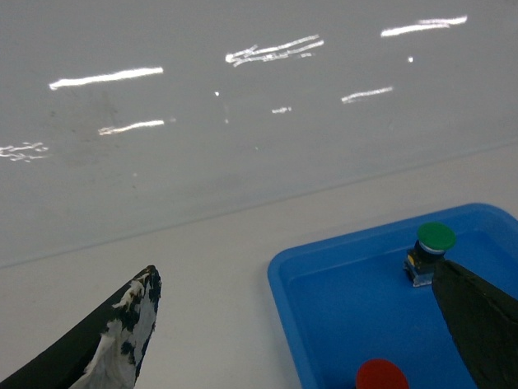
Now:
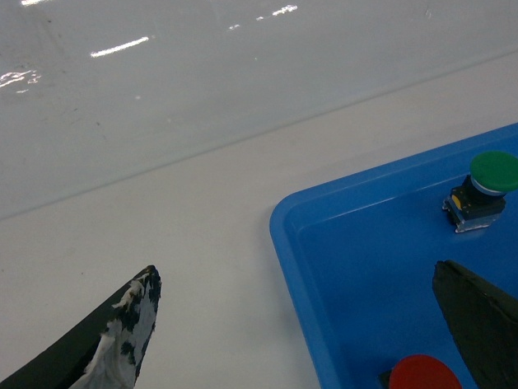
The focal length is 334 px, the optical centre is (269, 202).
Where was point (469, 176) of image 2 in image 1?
[417, 240]
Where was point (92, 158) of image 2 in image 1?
[122, 214]
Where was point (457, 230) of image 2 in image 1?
[414, 284]
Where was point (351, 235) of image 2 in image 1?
[332, 285]
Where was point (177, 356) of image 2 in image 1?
[184, 377]
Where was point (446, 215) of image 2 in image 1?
[406, 273]
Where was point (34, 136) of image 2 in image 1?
[80, 192]
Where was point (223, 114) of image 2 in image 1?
[233, 187]
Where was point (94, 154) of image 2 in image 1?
[124, 210]
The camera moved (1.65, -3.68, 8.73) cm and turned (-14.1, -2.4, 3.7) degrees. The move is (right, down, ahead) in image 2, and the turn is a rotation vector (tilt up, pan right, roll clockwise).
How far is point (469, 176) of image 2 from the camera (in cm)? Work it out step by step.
Same point in image 1: (417, 240)
Lens distortion: small
Corrected for the turn = (417, 240) rotated by (14.1, 2.4, -3.7) degrees = (435, 147)
Disparity in x = 435 − 469 = -34 px
Pixels from centre = 435 − 269 = 166 px
Depth = (focal length × move right − pixels from centre × move ahead) / disparity = (334 × 1.65 − 166 × 8.73) / (-34) = (551.1 − 1449.18) / (-34) = -898.08 / (-34) = 26.4 cm
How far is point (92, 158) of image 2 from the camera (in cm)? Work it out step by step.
Same point in image 1: (122, 214)
Lens distortion: small
Corrected for the turn = (122, 214) rotated by (14.1, 2.4, -3.7) degrees = (134, 140)
Disparity in x = 134 − 92 = 42 px
Pixels from centre = 134 − 269 = -135 px
Depth = (focal length × move right − pixels from centre × move ahead) / disparity = (334 × 1.65 − (-135) × 8.73) / 42 = (551.1 − (-1178.55)) / 42 = 1729.65 / 42 = 41.2 cm
